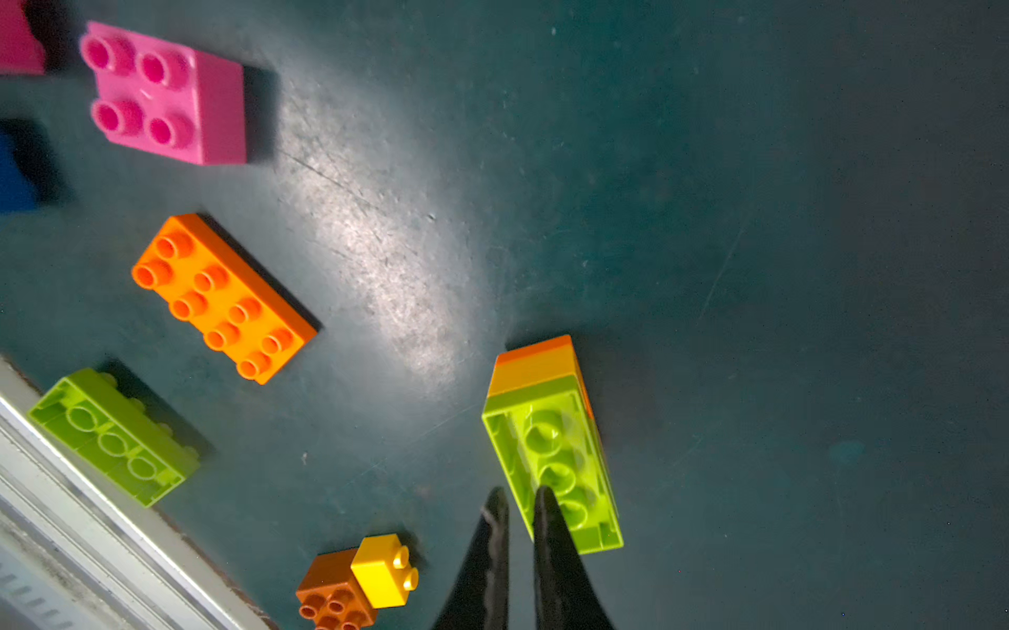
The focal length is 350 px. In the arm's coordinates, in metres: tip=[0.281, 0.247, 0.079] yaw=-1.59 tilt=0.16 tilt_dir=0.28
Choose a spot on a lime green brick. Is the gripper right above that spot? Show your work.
Lime green brick: at (551, 458)
Where the gripper would land: (520, 442)
Offset right in the picture ≈ 0.011 m
Offset up in the picture ≈ -0.005 m
Picture right, in the arm's axes = (cos(yaw), sin(yaw)) = (cos(-1.59), sin(-1.59)) = (-0.019, -1.000)
Picture up, in the arm's axes = (-sin(yaw), cos(yaw)) = (1.000, -0.019)
Move = offset right × picture right + offset up × picture up = 0.011 × (-0.019, -1.000) + (-0.005) × (1.000, -0.019) = (-0.005, -0.011) m
Goal = tip + move = (0.281, 0.247) + (-0.005, -0.011) = (0.276, 0.236) m
Length of the move = √((-0.005)² + (-0.011)²) = 0.012 m
Lined up (within 0.02 m)? 0.012 < 0.02, so yes
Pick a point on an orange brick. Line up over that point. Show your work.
Orange brick: at (532, 366)
Where the gripper would land: (520, 442)
Offset right in the picture ≈ 0.004 m
Offset up in the picture ≈ 0.016 m
Picture right, in the arm's axes = (cos(yaw), sin(yaw)) = (cos(-1.59), sin(-1.59)) = (-0.019, -1.000)
Picture up, in the arm's axes = (-sin(yaw), cos(yaw)) = (1.000, -0.019)
Move = offset right × picture right + offset up × picture up = 0.004 × (-0.019, -1.000) + 0.016 × (1.000, -0.019) = (0.016, -0.004) m
Goal = tip + move = (0.281, 0.247) + (0.016, -0.004) = (0.297, 0.243) m
Length of the move = √(0.016² + (-0.004)²) = 0.016 m
Already lined up (within 0.02 m)? 0.016 < 0.02, so yes
